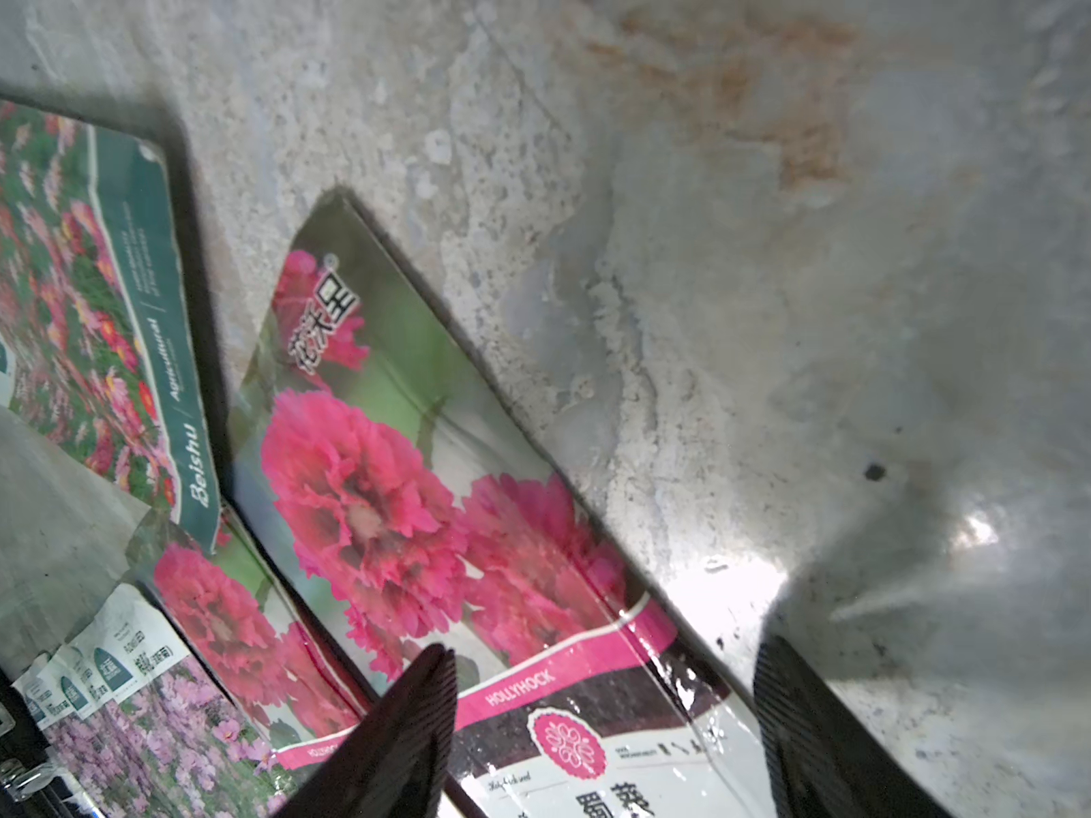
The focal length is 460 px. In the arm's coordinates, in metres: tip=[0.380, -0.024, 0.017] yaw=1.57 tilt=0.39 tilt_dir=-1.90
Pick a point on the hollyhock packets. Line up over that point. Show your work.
Hollyhock packets: at (388, 510)
Spot straight below the gripper: (613, 629)
Gap right in the image ≈ -0.063 m
Gap up in the image ≈ 0.015 m
Image right, in the arm's axes = (cos(yaw), sin(yaw)) = (cos(1.57), sin(1.57)) = (0.001, 1.000)
Image up, in the arm's axes = (-sin(yaw), cos(yaw)) = (-1.000, 0.001)
Move = gap right × image right + gap up × image up = -0.063 × (0.001, 1.000) + 0.015 × (-1.000, 0.001) = (-0.015, -0.063) m
Goal = tip + move = (0.380, -0.024) + (-0.015, -0.063) = (0.365, -0.087) m
Distance to move = √((-0.015)² + (-0.063)²) = 0.065 m
Lined up before moving (within 0.02 m)? 0.065 ≥ 0.02, so no
